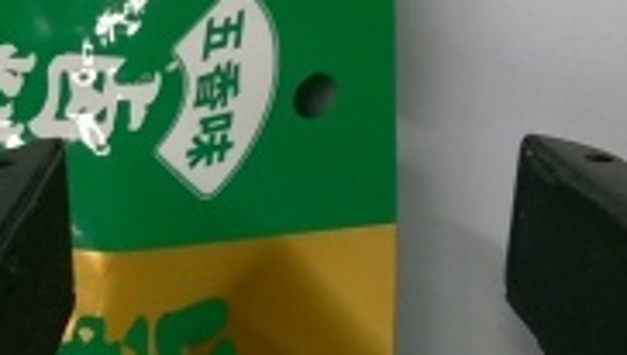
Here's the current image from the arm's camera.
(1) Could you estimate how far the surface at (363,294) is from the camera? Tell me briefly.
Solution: About 10.6 cm from the camera.
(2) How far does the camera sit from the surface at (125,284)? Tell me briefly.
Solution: Somewhere near 12.2 cm.
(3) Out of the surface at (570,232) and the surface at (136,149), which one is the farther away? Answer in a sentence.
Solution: My answer is the surface at (136,149).
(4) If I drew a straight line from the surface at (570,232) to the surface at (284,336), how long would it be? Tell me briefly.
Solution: approx 4.3 cm
